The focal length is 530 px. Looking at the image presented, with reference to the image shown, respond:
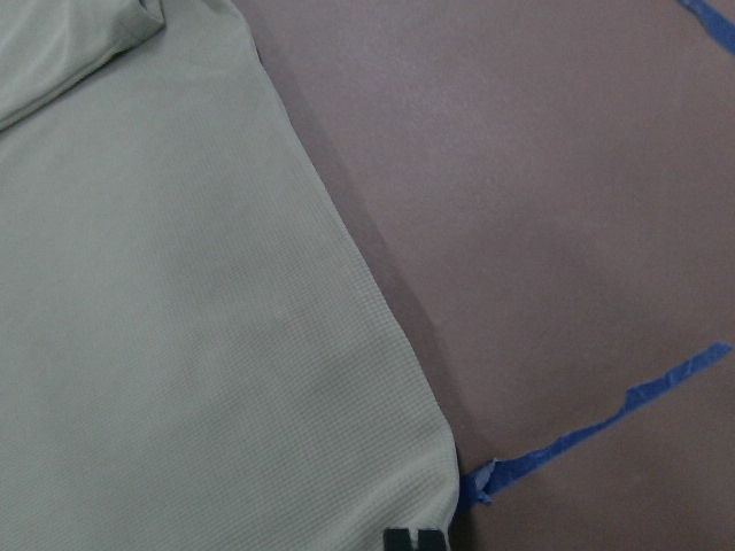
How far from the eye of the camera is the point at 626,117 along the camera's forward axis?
21.9cm

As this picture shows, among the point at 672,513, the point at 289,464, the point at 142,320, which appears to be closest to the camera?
the point at 672,513

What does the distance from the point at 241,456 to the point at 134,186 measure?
0.159 m

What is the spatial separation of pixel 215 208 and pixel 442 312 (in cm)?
12.8

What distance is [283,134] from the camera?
26.9 centimetres

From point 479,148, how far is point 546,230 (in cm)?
4.9

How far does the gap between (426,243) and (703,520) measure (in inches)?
5.36

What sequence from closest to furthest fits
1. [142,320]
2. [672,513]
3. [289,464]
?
[672,513] < [289,464] < [142,320]

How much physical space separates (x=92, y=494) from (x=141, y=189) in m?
0.151

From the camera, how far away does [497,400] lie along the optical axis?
19.8 cm

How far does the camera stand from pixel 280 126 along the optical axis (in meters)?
0.271

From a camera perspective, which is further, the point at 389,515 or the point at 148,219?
the point at 148,219

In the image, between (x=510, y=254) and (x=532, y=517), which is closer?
(x=532, y=517)

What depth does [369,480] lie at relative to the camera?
198 mm

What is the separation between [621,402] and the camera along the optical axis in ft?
0.608

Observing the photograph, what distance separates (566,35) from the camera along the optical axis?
9.45 inches

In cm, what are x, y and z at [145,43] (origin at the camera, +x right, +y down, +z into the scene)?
(-13.8, -14.2, 32.7)

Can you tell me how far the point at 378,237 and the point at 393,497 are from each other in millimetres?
107

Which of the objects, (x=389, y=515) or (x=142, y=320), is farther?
(x=142, y=320)

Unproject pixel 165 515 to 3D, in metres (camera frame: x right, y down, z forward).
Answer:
(-0.085, 0.101, 0.221)

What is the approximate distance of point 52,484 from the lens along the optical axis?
24.2 centimetres

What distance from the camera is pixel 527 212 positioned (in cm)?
21.8

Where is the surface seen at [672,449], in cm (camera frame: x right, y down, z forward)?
(10.1, 5.8, 17.6)
